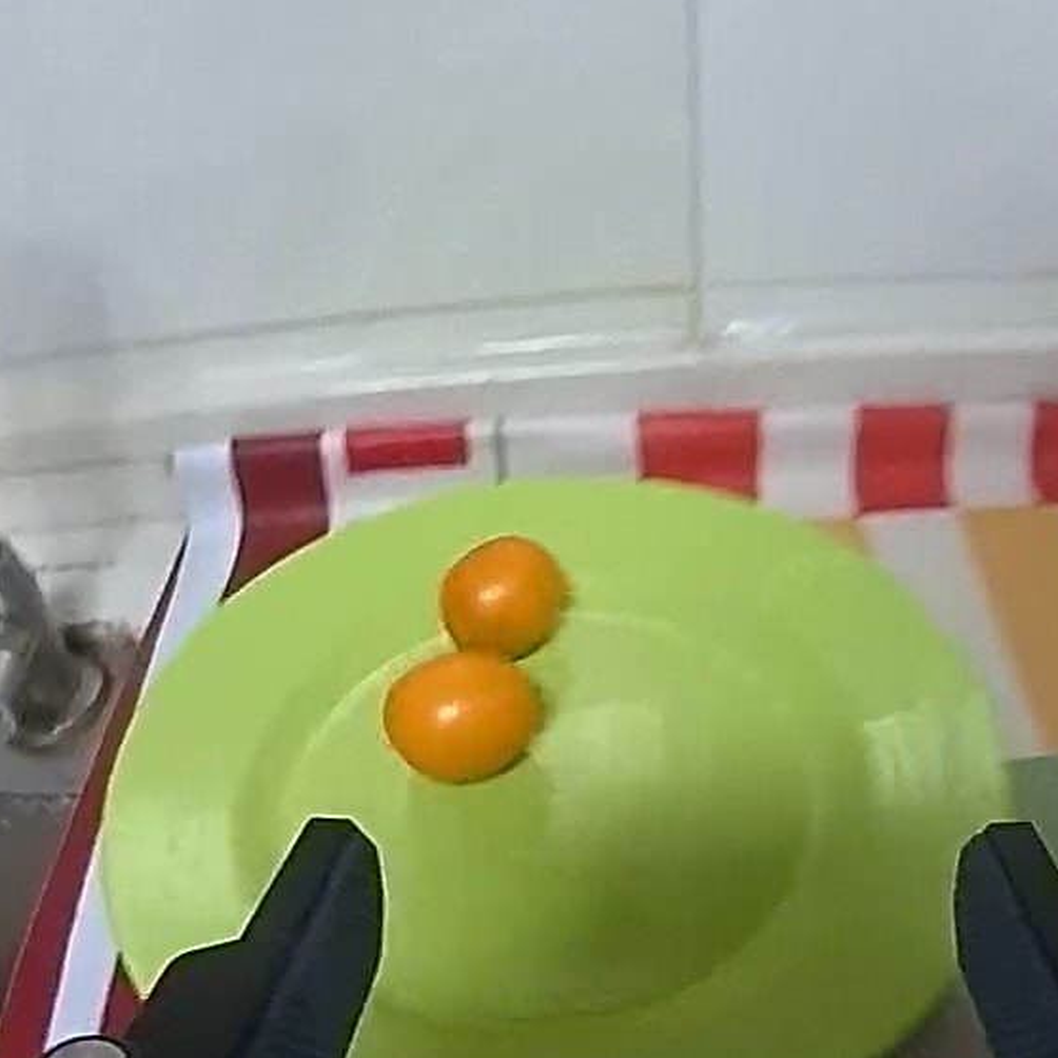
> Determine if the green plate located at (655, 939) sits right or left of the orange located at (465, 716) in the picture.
right
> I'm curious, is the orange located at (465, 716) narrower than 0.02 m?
nope
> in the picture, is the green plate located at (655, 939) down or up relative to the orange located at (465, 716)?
down
